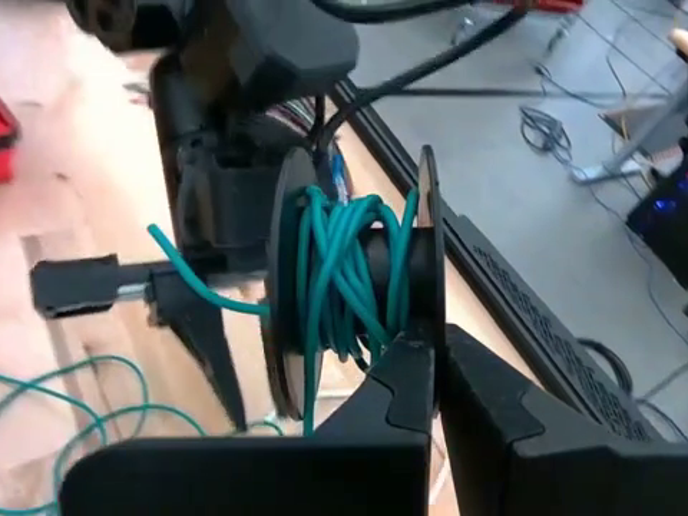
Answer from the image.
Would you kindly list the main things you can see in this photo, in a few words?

Spool, green cord, black cables, wooden tabletop

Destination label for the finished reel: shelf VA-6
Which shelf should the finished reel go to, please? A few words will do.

Shelf VA-6

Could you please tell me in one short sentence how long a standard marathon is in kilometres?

A standard marathon is 42.195 kilometres long.

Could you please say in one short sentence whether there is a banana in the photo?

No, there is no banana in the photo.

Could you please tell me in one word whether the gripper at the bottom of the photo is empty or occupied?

Occupied

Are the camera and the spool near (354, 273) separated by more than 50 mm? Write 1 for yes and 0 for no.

1

